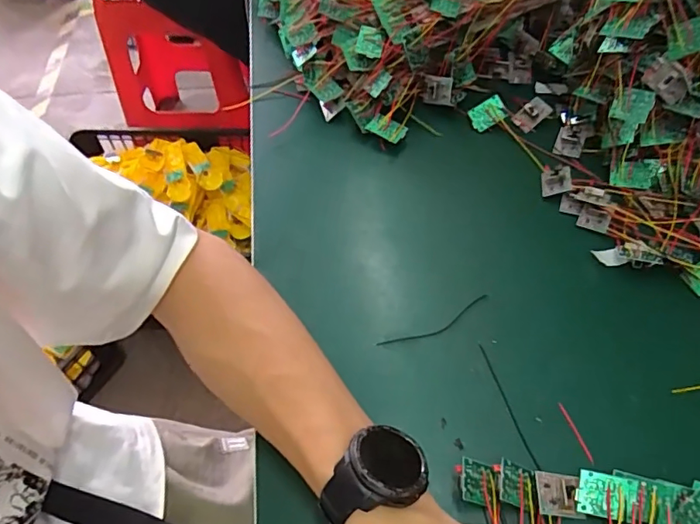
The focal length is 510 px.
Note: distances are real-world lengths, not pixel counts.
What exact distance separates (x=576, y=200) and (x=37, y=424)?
473mm

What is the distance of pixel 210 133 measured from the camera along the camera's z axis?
52.24 inches

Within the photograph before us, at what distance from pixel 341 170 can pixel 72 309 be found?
0.27 m

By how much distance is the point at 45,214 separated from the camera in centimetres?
28.9

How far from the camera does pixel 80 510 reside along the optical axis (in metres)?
0.41

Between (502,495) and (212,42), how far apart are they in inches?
50.14

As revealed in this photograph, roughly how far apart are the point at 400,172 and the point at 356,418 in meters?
0.28

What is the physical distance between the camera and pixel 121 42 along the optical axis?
151.5 centimetres

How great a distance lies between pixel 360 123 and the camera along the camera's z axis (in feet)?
1.74

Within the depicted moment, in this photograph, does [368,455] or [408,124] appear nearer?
[368,455]

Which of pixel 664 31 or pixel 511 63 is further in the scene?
pixel 511 63

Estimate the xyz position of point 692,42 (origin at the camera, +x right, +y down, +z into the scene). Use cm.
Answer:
(28.4, -17.9, 41.0)

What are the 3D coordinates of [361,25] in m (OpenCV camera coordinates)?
(0.016, -0.243, 0.555)

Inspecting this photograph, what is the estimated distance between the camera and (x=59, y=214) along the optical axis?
29.5cm

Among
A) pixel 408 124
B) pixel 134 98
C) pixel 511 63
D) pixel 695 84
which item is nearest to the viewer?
pixel 695 84

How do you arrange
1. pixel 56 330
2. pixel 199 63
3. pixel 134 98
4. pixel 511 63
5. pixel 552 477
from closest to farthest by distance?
pixel 552 477, pixel 56 330, pixel 511 63, pixel 134 98, pixel 199 63

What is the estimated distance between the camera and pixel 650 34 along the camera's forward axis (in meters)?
0.44

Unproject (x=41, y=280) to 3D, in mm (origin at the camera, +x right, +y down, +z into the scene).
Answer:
(-170, 13, 304)

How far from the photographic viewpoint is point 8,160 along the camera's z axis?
0.910 ft

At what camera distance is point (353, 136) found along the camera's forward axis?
0.53 m

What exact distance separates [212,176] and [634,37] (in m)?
0.96

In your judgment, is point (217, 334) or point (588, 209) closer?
point (217, 334)

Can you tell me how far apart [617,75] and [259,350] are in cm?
41.2
